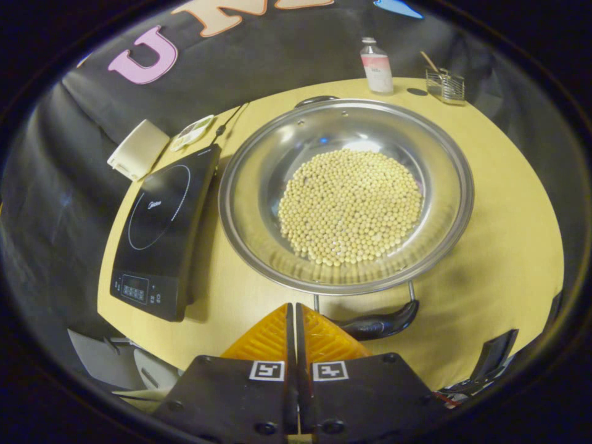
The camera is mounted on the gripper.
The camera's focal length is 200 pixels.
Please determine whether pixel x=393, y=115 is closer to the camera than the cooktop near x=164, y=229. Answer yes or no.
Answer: yes
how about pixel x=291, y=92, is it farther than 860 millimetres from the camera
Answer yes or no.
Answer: no
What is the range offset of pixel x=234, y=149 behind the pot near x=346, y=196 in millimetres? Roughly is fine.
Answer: about 154 millimetres
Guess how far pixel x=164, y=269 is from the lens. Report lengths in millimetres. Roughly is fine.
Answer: about 220 millimetres
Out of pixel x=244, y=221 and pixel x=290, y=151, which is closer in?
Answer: pixel x=244, y=221
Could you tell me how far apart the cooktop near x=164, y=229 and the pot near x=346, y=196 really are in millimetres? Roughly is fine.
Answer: about 274 millimetres
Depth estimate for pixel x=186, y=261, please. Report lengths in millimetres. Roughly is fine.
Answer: about 225 millimetres
